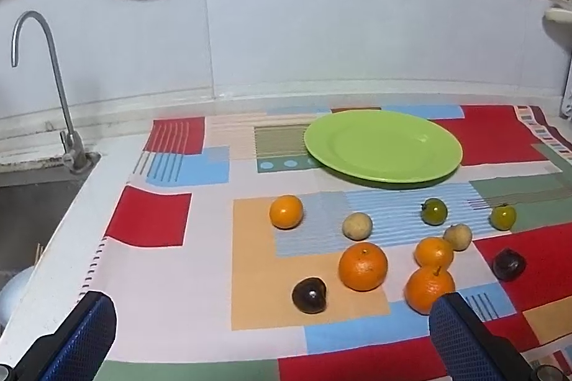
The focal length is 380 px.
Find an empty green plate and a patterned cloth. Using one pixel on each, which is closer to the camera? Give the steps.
Empty green plate: at (383, 146), depth ≈ 52.0 cm
Patterned cloth: at (178, 343), depth ≈ 26.6 cm
Depths: 26.6 < 52.0
Answer: patterned cloth
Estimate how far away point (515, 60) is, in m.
0.597
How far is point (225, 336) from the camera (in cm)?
27.3
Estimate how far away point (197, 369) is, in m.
0.247
